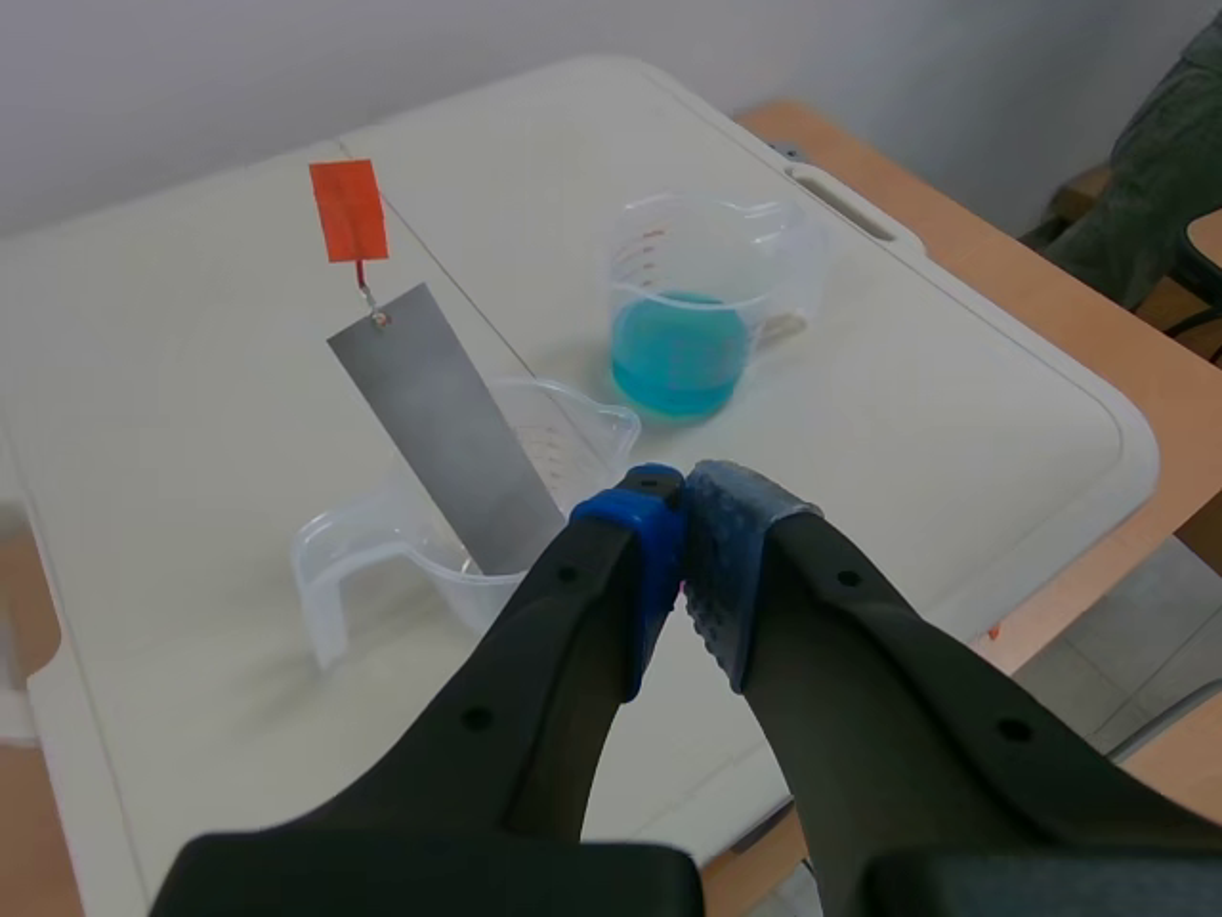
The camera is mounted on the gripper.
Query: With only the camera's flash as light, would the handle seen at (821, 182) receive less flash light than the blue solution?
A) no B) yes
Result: B
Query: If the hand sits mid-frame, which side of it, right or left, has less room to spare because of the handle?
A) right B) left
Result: A
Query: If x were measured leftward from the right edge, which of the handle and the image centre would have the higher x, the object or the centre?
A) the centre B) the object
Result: A
